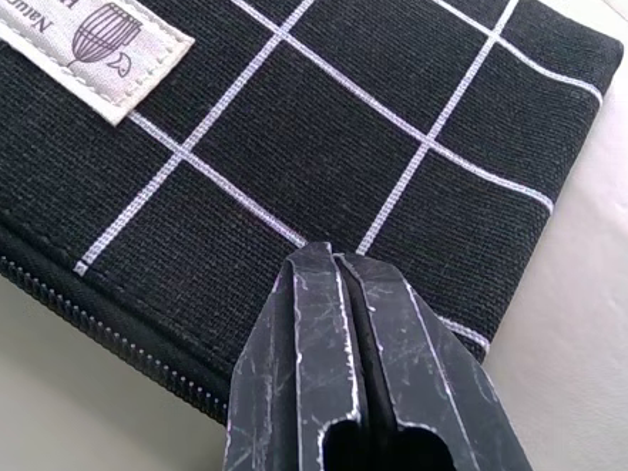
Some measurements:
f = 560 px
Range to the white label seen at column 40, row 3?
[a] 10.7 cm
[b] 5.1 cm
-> a
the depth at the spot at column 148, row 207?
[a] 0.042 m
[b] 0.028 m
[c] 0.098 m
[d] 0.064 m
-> c
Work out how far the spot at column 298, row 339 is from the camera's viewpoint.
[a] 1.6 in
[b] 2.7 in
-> b
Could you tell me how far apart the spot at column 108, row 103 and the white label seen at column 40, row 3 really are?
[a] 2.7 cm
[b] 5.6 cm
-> a
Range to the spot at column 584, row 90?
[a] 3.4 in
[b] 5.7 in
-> b
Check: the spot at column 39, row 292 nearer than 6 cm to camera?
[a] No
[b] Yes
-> a
